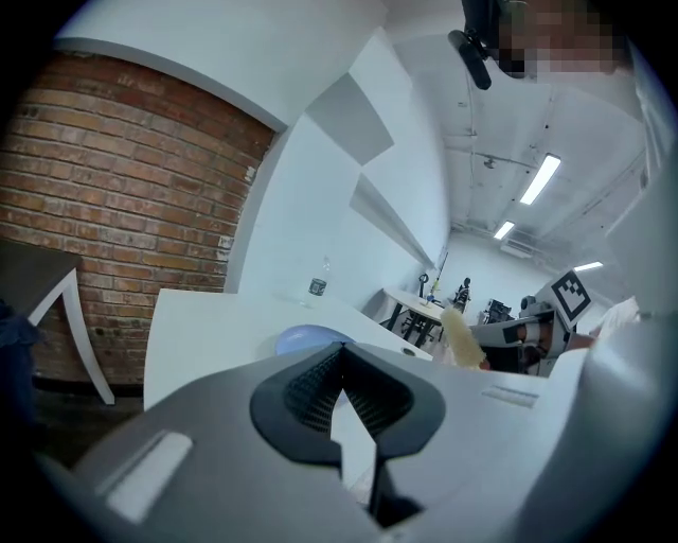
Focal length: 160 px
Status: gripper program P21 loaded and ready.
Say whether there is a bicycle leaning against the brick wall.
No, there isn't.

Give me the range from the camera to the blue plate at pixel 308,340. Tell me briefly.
Roughly 0.42 m from the viewpoint.

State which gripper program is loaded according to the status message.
The loaded gripper program is P21.

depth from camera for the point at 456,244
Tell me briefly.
Roughly 4.36 m from the viewpoint.

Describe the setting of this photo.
It is an indoor room with white walls, a section of brick wall, tables and bright ceiling lights.

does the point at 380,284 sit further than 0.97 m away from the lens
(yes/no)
Yes.

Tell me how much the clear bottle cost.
The photo can't show what the bottle cost, so I can't tell.

